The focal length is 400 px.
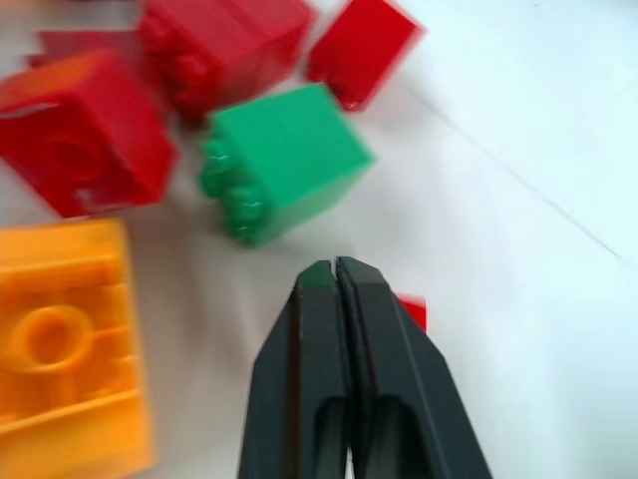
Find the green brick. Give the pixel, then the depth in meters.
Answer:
(282,176), 0.103 meters

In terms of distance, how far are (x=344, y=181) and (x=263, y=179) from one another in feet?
0.086

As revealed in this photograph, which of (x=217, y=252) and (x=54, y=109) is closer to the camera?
(x=54, y=109)

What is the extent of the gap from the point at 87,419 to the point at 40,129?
0.062m

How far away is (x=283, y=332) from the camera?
0.069 meters

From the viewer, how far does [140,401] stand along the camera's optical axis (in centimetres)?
8.1

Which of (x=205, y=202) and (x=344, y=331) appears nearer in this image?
(x=344, y=331)

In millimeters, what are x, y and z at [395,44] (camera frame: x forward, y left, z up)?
(145, -30, 72)

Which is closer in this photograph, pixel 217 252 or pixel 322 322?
pixel 322 322

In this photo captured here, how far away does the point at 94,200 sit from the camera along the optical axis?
0.097m

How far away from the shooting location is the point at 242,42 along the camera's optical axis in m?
0.117

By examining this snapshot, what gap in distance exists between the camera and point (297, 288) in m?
0.076

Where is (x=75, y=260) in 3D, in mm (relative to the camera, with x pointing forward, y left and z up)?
(87, 53, -5)

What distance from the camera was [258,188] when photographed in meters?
0.105

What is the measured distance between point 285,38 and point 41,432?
0.407ft

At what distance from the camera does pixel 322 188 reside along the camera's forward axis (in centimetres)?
10.9

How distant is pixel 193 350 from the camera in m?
0.101

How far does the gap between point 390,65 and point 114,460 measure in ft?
0.480
